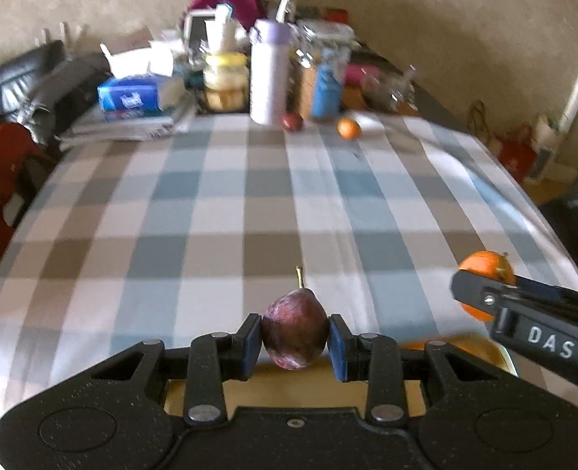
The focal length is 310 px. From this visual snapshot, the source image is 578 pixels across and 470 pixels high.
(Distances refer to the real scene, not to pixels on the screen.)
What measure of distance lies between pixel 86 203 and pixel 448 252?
0.485 meters

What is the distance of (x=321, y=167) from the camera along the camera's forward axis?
44.9cm

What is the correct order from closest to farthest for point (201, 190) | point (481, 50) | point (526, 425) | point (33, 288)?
point (526, 425) < point (33, 288) < point (201, 190) < point (481, 50)

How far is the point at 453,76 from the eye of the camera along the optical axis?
1497 mm

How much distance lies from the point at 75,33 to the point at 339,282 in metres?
1.869

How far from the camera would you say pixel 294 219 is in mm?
367

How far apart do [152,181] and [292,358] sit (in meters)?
0.362

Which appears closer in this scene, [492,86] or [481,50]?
[481,50]

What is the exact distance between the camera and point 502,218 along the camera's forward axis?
407 millimetres

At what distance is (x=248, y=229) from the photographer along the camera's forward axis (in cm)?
35.1

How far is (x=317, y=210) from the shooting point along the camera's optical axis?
380 mm

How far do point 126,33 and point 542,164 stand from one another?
290.1cm

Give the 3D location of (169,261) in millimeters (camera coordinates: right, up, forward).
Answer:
(-126, -27, 311)

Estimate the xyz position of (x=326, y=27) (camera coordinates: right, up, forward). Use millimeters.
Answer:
(60, 346, 433)

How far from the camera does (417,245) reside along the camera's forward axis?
0.352 metres

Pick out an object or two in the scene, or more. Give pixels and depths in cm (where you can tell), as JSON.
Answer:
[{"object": "yellow tray", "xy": [499, 354], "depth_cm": 22.9}, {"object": "tissue box", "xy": [136, 93], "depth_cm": 50.3}, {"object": "checked tablecloth", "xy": [252, 209], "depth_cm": 37.3}, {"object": "dark purple plum", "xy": [293, 329], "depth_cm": 12.9}, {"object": "glass jar", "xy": [321, 76]}, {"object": "white bottle", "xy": [268, 74], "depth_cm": 47.1}]

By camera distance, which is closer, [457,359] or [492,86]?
[457,359]

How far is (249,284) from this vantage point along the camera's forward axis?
0.299 meters
